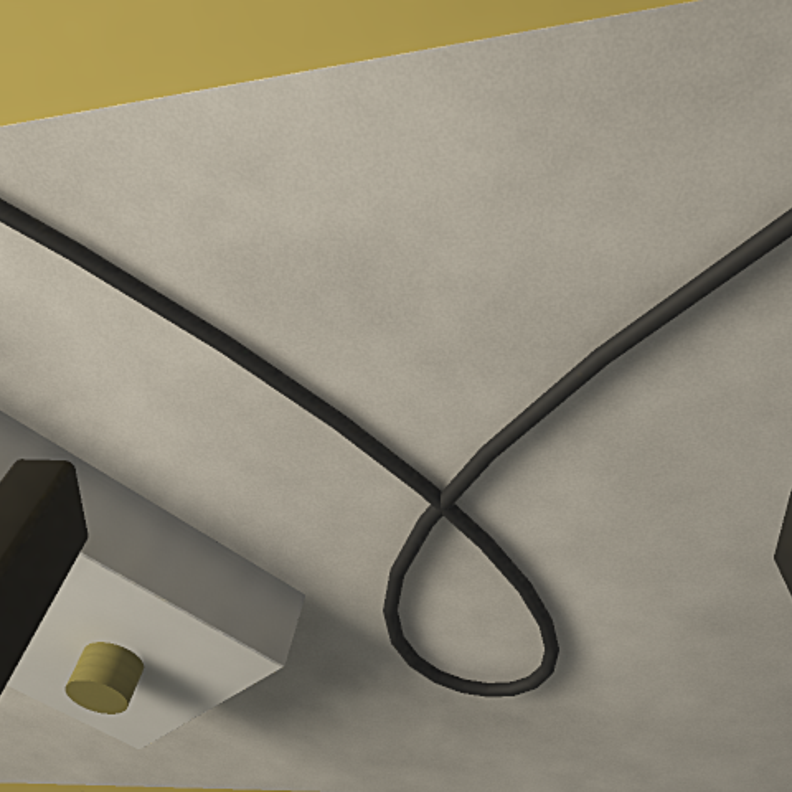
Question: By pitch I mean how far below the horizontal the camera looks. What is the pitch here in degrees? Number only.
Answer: 46

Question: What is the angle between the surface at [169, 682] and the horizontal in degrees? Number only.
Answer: 0

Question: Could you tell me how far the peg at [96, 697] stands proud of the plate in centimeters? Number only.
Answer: 1.3

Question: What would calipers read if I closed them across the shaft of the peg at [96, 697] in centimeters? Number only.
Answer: 1.9

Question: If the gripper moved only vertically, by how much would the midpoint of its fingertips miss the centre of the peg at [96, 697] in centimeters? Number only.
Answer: 19.0

